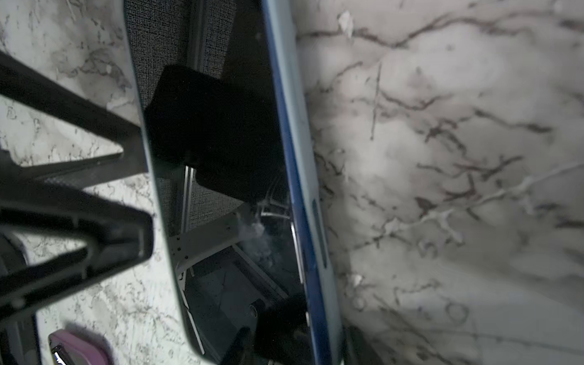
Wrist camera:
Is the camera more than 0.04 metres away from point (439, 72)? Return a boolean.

true

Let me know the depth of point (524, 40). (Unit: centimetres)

Maybe 6.2 centimetres.

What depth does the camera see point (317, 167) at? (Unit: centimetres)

Around 9.2 centimetres.

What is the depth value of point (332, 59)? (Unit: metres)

Looks like 0.084 metres.

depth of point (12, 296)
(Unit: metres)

0.068 metres or so.

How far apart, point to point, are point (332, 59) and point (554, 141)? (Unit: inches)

My estimate is 2.3 inches.

